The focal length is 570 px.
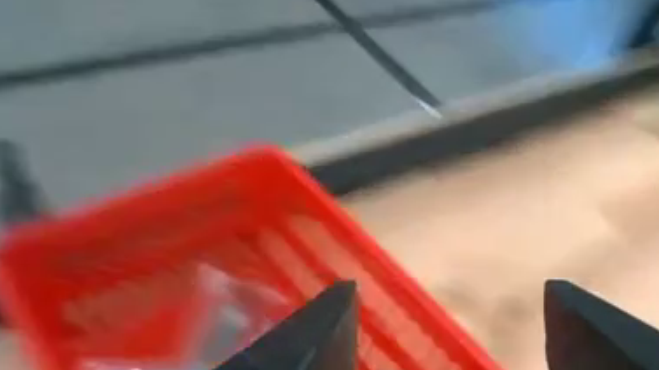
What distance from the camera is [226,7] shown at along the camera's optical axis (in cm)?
219.6

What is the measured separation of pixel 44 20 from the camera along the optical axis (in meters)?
1.963

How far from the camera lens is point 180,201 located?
229mm

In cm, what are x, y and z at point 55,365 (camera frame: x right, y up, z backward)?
(-7.6, -5.1, -16.6)

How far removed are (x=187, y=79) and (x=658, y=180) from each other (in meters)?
1.640

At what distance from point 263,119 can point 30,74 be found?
66.3 cm

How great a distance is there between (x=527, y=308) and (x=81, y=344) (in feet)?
0.648

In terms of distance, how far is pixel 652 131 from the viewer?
1.340 feet

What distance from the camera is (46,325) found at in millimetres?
207

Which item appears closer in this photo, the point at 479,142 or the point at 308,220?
the point at 308,220

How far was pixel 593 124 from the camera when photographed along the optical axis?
403 mm

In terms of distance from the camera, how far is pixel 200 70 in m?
1.873

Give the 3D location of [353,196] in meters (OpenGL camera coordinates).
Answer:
(0.014, -0.006, -0.312)

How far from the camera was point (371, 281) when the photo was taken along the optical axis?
0.220 meters

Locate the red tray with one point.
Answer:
(107, 245)

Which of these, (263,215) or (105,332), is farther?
(263,215)

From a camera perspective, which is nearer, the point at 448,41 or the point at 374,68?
the point at 374,68

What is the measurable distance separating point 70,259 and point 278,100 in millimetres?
1638
